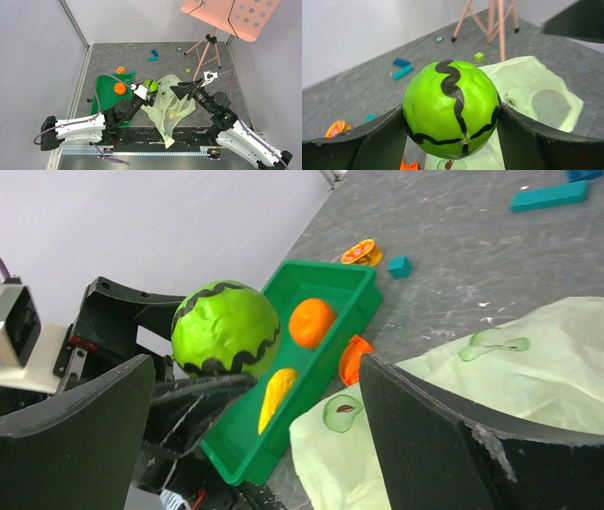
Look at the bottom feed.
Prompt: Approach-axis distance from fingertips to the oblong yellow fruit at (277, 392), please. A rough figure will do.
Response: 170 mm

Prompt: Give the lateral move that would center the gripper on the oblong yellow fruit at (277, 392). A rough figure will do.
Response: 27 mm to the right

